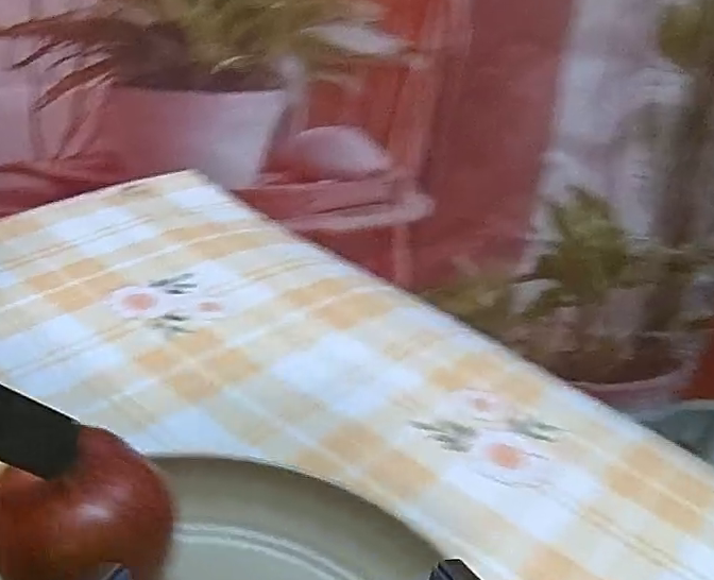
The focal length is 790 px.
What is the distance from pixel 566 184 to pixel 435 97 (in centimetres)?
16.8

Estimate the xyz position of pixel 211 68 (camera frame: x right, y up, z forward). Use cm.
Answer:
(-11.1, 17.7, 60.4)

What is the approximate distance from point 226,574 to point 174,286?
8.81 inches

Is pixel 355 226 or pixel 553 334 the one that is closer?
pixel 355 226

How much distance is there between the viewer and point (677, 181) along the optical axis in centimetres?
77.4

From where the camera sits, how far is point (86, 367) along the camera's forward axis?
0.369 meters

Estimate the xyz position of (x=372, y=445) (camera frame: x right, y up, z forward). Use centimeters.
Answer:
(0.7, -6.8, 34.7)

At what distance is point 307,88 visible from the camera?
0.635 metres

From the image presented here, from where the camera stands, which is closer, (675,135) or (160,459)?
(160,459)

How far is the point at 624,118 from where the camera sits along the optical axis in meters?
0.728

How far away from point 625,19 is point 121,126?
45.6cm

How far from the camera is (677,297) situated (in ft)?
2.769

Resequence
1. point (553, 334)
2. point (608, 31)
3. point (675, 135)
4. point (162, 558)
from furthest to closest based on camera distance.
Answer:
point (553, 334) > point (675, 135) > point (608, 31) > point (162, 558)

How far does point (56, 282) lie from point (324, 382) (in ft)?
0.568

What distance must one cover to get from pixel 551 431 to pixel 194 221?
0.283 m

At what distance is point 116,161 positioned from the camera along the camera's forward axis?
62.1 centimetres

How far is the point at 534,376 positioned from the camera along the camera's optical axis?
0.424 m

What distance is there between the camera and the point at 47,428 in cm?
19.9

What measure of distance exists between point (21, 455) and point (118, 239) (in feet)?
1.047

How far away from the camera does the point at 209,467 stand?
281 mm

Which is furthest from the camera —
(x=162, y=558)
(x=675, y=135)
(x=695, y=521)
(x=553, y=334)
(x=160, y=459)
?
(x=553, y=334)

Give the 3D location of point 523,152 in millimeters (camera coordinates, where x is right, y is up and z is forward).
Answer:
(155, 130, 722)

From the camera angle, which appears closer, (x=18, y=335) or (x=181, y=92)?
(x=18, y=335)
